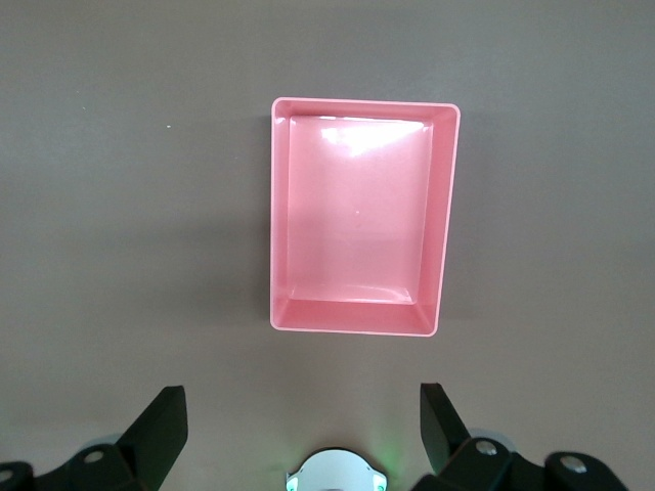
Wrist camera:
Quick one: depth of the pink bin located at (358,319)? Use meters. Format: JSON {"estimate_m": 0.608}
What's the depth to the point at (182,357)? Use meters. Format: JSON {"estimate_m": 0.701}
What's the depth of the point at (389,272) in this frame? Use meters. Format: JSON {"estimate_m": 0.654}
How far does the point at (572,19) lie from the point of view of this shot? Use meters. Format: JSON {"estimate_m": 0.557}
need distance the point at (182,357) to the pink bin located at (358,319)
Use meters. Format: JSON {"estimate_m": 0.331}
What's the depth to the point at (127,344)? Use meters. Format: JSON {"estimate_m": 0.698}
